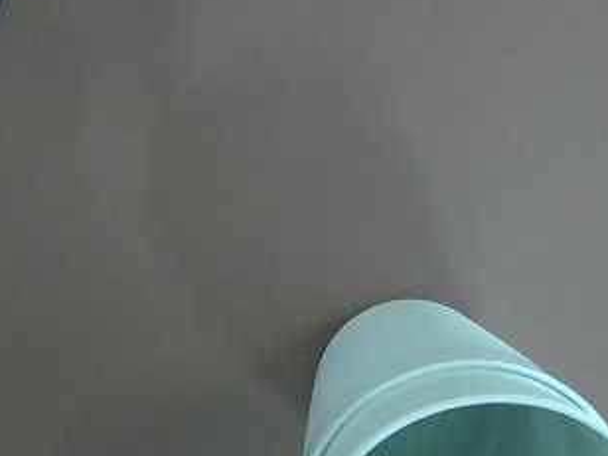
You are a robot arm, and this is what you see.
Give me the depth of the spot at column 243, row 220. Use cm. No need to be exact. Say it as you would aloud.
Twenty-eight centimetres.
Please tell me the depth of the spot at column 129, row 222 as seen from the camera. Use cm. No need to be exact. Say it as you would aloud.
Twenty-seven centimetres.
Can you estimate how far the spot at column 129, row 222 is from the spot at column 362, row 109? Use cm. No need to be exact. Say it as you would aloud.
Eight centimetres.
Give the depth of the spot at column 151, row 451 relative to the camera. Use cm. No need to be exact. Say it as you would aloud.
Twenty-nine centimetres.
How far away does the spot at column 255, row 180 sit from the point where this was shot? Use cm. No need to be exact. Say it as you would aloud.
Twenty-seven centimetres.
